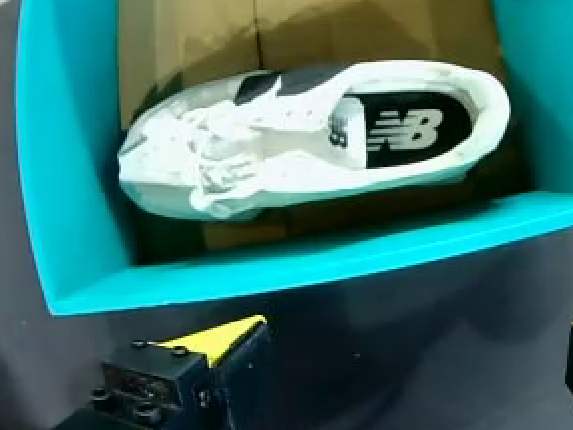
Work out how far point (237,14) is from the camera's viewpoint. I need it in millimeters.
Its depth is about 342 mm.
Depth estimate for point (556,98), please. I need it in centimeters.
Approximately 23.3 cm.
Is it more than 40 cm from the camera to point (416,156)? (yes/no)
No.
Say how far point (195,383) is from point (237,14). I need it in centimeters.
Somewhere around 33.4 cm.
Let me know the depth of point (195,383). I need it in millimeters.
Somewhere near 82 mm.
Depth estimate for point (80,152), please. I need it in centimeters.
Point (80,152) sits about 30.8 cm away.
